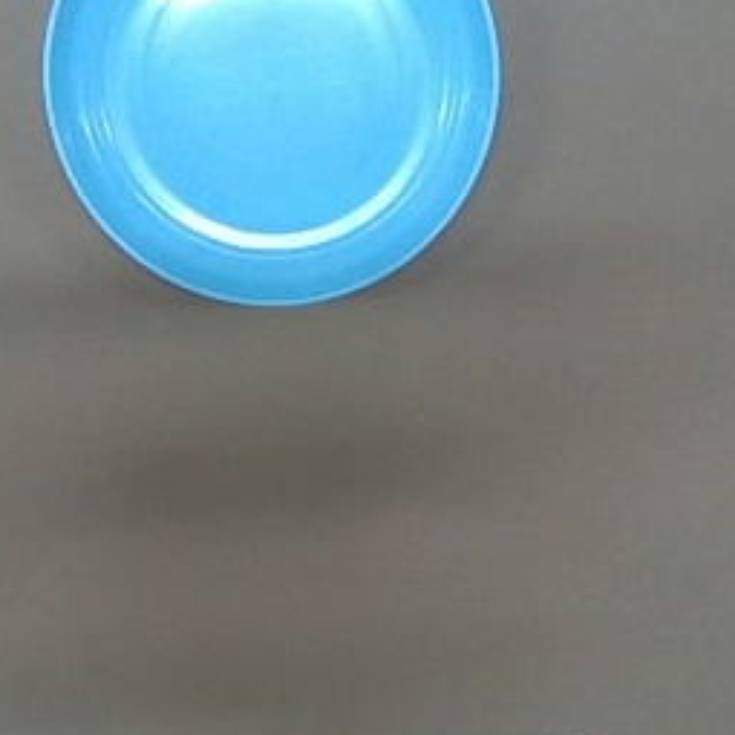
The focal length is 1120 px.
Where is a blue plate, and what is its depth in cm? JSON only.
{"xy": [269, 61], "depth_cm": 49.9}
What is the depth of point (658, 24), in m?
0.50
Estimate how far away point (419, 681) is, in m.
0.59
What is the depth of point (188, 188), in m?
0.51
